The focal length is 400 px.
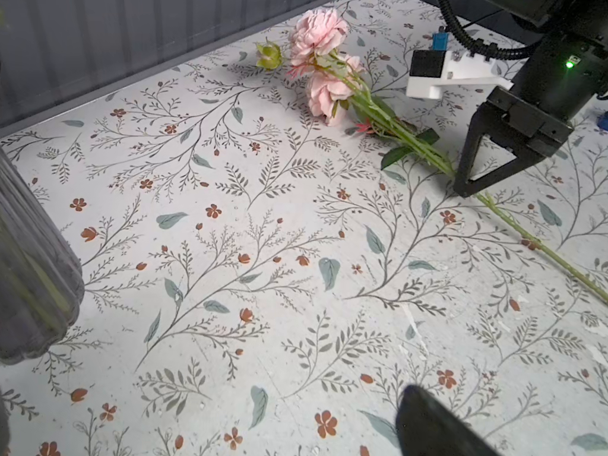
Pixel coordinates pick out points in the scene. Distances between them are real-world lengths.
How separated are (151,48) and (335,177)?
33.2 centimetres

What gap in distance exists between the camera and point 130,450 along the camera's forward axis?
0.276 m

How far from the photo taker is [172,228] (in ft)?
1.261

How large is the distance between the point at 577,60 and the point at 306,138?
248 millimetres

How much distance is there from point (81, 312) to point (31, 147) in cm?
21.9

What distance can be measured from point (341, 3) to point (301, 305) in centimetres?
58.2

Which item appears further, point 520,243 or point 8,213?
point 520,243

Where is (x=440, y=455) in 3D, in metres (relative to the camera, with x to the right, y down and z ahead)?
(0.024, 0.041, 0.093)

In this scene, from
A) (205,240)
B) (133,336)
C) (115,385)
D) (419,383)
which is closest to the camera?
(115,385)

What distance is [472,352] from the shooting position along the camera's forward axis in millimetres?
384

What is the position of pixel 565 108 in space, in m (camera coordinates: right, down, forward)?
(0.211, -0.097, 0.396)

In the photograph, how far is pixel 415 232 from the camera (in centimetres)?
44.7

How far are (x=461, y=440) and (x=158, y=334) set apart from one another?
28.2 centimetres

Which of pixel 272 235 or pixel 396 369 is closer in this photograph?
pixel 396 369

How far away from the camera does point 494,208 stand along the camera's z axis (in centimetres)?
48.1

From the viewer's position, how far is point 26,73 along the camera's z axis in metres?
0.417

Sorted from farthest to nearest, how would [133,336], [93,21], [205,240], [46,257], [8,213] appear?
[93,21]
[205,240]
[133,336]
[46,257]
[8,213]

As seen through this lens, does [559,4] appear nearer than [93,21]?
Yes

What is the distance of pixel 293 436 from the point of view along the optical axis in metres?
0.311

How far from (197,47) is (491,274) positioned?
0.491 m

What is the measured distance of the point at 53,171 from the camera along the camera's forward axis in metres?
0.390

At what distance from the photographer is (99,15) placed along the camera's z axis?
44.6cm

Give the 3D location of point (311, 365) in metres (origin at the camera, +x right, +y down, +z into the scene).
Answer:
(0.001, 0.101, 0.344)
